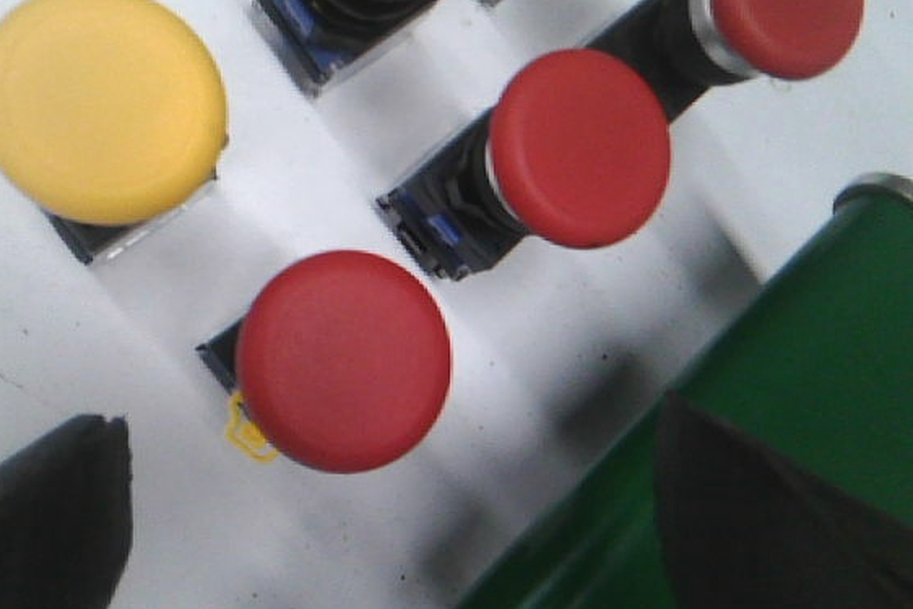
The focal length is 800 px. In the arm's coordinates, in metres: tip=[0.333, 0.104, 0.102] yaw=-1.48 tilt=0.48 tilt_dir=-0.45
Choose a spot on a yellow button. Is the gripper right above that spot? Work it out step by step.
Yellow button: pixel (103, 99)
Where the gripper would land: (352, 481)
Error right in the image ≈ -0.044 m
Error up in the image ≈ 0.061 m
Image right, in the arm's axes = (cos(yaw), sin(yaw)) = (cos(-1.48), sin(-1.48)) = (0.091, -0.996)
Image up, in the arm's axes = (-sin(yaw), cos(yaw)) = (0.996, 0.091)
Move = error right * image right + error up * image up = -0.044 * (0.091, -0.996) + 0.061 * (0.996, 0.091) = (0.057, 0.049) m
New position = tip + move = (0.333, 0.104) + (0.057, 0.049) = (0.390, 0.153) m
Length of the move = sqrt(0.057^2 + 0.049^2) = 0.075 m
Lined up (within 0.02 m)? 0.075 >= 0.02, so no
